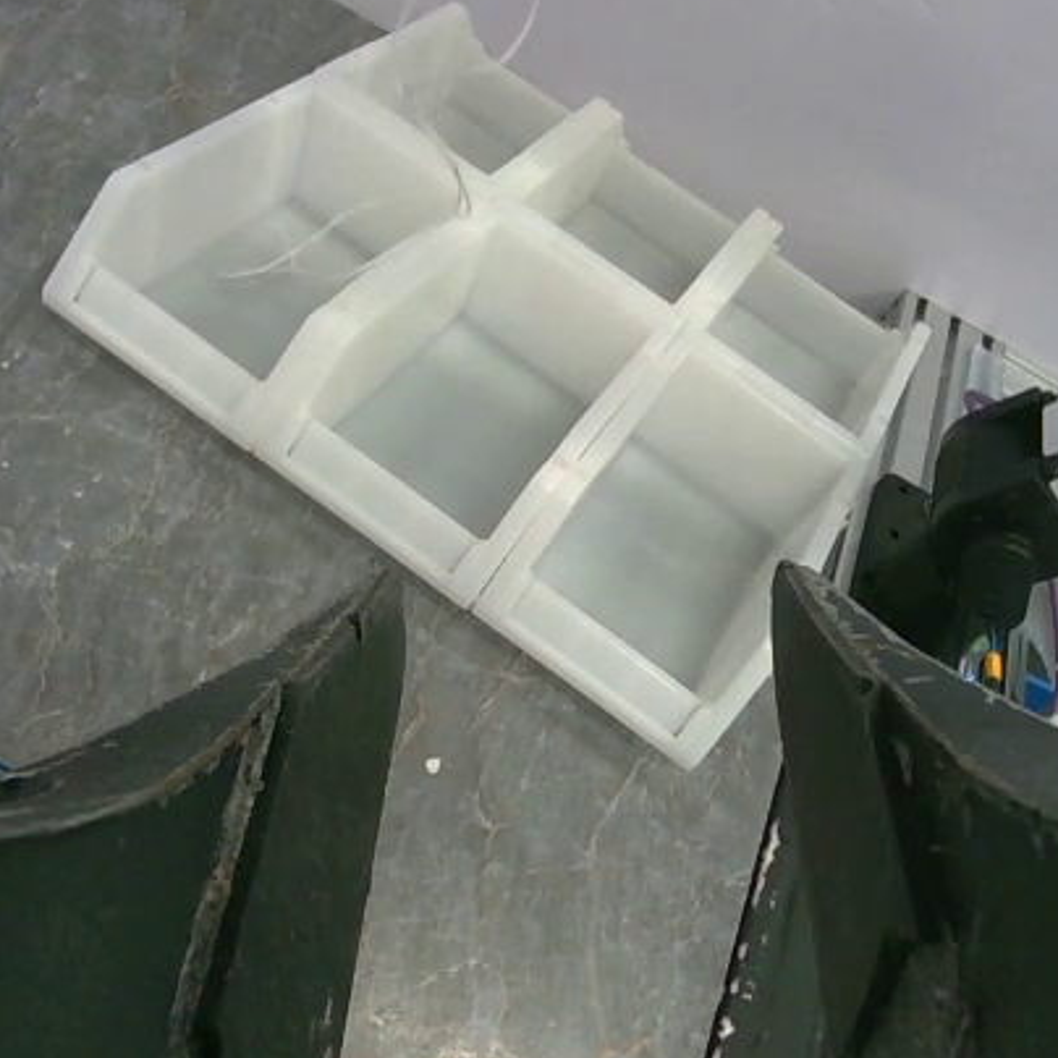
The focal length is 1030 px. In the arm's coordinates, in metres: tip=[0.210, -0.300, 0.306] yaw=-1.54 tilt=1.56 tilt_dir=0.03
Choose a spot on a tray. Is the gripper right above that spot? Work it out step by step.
Tray: pixel (451, 331)
Spot straight below the gripper: (317, 1020)
Error right in the image ≈ 0.015 m
Error up in the image ≈ 0.348 m
Image right, in the arm's axes = (cos(yaw), sin(yaw)) = (cos(-1.54), sin(-1.54)) = (0.031, -1.000)
Image up, in the arm's axes = (-sin(yaw), cos(yaw)) = (1.000, 0.031)
Move = error right · image right + error up · image up = 0.015 · (0.031, -1.000) + 0.348 · (1.000, 0.031) = (0.348, -0.004) m
Target = tip + move = (0.210, -0.300) + (0.348, -0.004) = (0.558, -0.304) m
Distance to move = √(0.348² + (-0.004)²) = 0.348 m
Lined up (within 0.02 m)? 0.348 ≥ 0.02, so no
